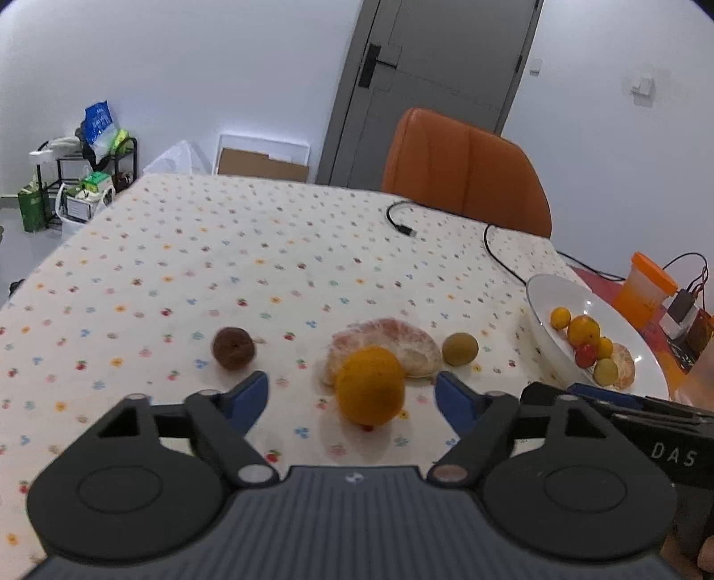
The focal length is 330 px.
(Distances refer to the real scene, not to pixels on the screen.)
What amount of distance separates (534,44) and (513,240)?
152.4 centimetres

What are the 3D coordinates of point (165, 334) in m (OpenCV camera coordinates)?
(-0.120, 0.023, 0.186)

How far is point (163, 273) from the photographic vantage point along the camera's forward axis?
0.231 meters

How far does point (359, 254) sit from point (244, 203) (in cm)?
15.2

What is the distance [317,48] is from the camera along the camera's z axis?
3.896 feet

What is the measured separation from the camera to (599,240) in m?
0.902

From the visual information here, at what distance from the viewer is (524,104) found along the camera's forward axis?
4.214 ft

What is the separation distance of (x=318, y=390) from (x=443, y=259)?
0.237m

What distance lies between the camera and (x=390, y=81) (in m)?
1.310

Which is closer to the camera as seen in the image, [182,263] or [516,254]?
[182,263]

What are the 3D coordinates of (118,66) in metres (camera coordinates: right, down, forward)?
(-1.176, -1.156, 1.024)

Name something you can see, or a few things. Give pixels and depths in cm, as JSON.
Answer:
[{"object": "plate", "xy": [549, 339], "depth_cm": 22.8}]

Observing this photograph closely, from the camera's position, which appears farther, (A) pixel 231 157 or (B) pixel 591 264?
(A) pixel 231 157

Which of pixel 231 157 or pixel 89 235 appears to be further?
pixel 231 157

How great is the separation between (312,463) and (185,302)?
14.1 centimetres

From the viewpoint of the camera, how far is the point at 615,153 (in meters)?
0.798

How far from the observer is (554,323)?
29.9 cm

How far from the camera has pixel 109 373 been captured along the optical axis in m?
0.150
